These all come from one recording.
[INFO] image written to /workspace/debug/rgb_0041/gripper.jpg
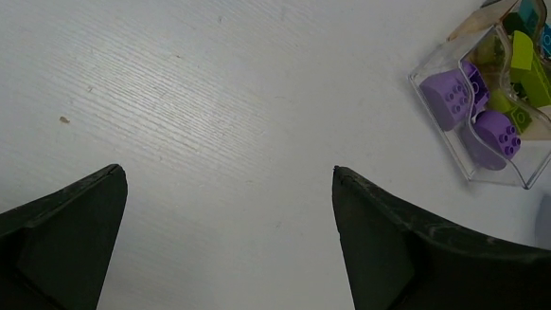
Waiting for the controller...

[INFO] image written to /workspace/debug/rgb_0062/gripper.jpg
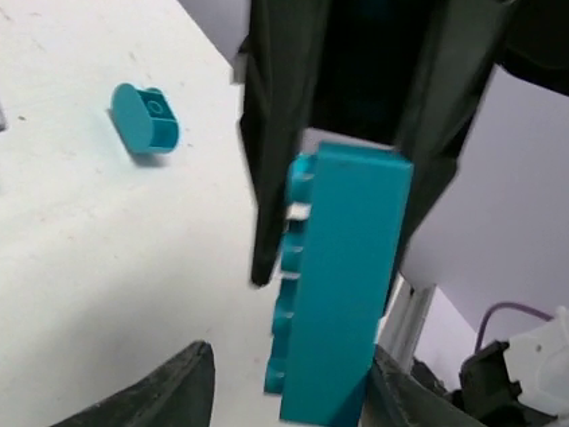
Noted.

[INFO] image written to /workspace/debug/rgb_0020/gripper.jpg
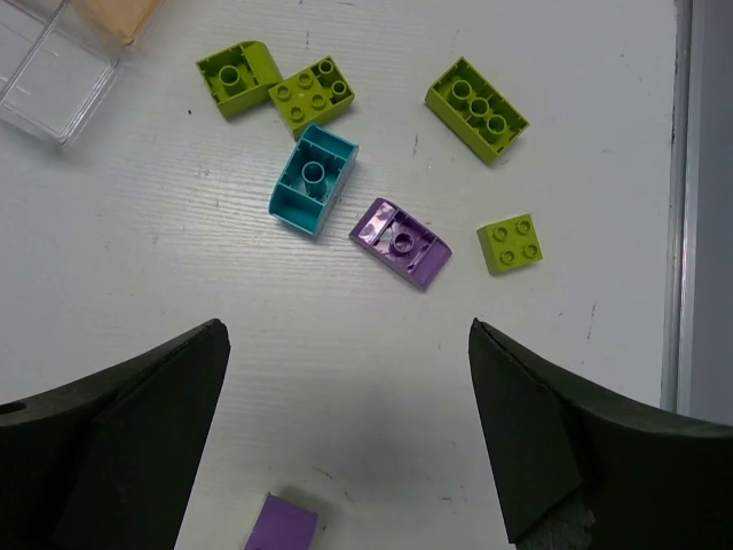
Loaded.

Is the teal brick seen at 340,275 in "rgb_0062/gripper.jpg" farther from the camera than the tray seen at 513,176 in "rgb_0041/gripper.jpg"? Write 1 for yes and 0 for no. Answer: 0
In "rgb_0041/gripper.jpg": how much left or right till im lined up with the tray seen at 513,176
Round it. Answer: 29 cm right
